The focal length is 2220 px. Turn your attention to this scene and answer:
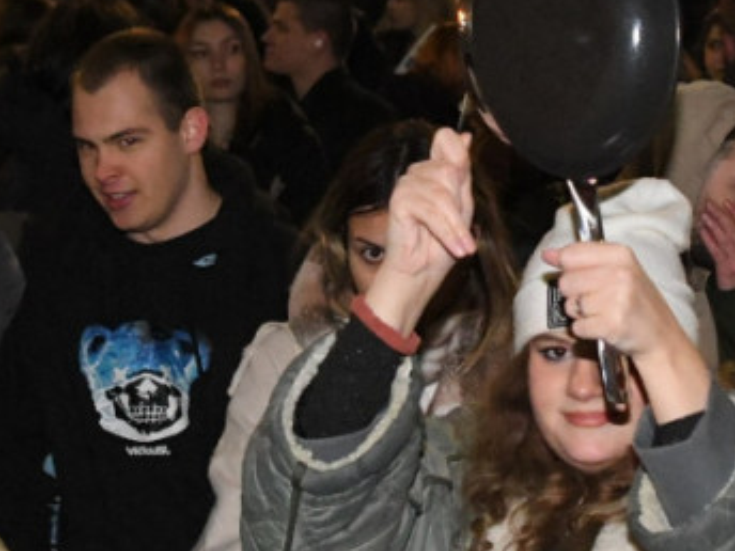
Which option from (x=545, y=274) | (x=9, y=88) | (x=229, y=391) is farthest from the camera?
(x=9, y=88)

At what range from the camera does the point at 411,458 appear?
3005mm

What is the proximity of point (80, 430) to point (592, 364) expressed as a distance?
1888 millimetres

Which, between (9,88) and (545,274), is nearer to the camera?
(545,274)

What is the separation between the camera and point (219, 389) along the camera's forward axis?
4.67 metres

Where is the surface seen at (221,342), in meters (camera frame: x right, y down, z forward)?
(-0.31, 0.14, 4.72)

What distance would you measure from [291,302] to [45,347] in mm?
601

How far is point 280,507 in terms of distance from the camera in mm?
2985

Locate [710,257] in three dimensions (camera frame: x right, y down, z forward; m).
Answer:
(0.82, -0.04, 5.28)

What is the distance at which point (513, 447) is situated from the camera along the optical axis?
3.19 metres

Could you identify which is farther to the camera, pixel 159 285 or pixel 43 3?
pixel 43 3

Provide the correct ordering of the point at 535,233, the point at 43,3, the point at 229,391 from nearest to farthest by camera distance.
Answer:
1. the point at 229,391
2. the point at 535,233
3. the point at 43,3

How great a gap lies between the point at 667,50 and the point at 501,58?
0.65 ft

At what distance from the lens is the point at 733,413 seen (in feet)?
8.64

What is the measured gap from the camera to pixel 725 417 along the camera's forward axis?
2619 millimetres

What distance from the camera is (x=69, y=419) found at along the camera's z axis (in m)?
4.72

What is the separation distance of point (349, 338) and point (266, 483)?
0.24 meters

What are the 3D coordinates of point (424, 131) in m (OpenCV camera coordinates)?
(0.12, -0.30, 4.57)

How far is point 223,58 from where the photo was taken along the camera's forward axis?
773cm

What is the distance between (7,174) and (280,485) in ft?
15.0

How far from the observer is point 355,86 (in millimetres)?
8263

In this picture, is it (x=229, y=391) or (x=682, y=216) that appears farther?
(x=229, y=391)

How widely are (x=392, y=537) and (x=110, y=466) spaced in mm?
1722
